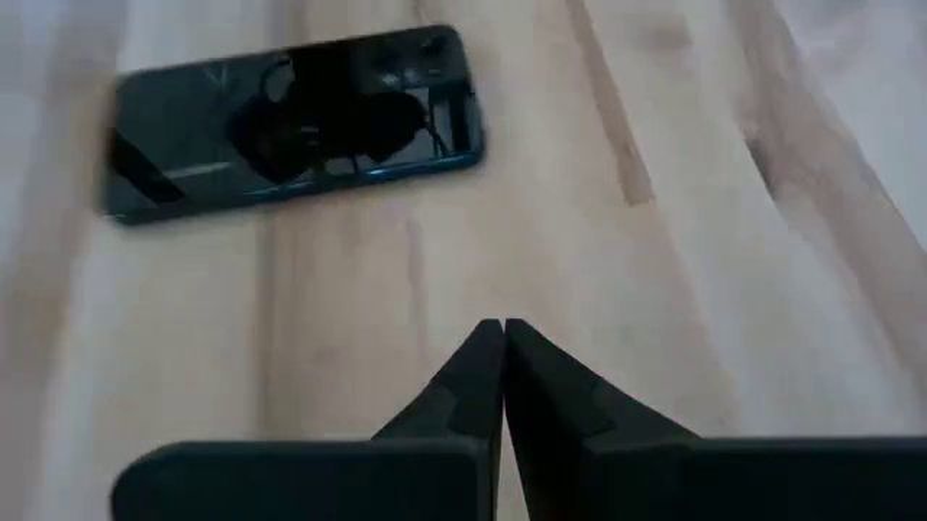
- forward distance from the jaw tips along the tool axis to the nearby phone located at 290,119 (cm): 10.9
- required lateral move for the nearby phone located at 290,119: left
